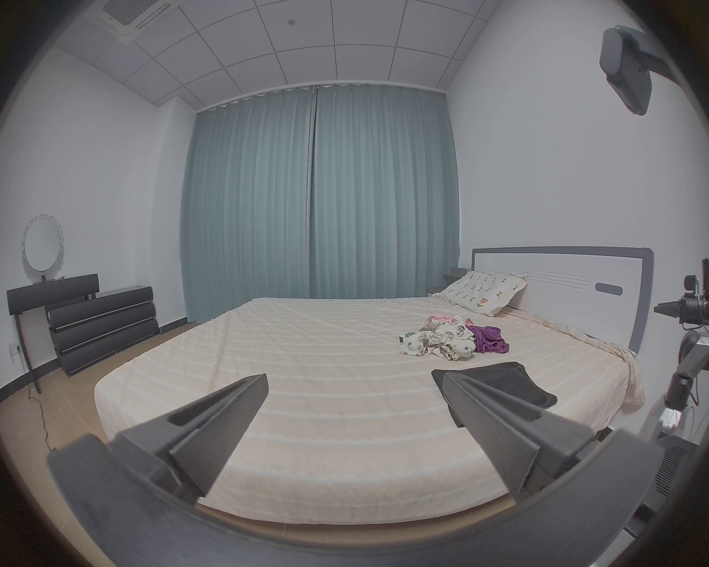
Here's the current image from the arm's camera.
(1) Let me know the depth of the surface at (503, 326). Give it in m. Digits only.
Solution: 0.88
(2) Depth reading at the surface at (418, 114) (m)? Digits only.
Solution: 1.73
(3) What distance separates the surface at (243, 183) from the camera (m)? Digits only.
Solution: 1.80
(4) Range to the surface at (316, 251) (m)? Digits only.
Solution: 1.92
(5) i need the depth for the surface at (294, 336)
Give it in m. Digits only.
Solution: 0.85
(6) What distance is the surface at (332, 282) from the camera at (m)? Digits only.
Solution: 1.96
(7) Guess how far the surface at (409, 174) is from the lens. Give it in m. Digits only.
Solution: 1.83
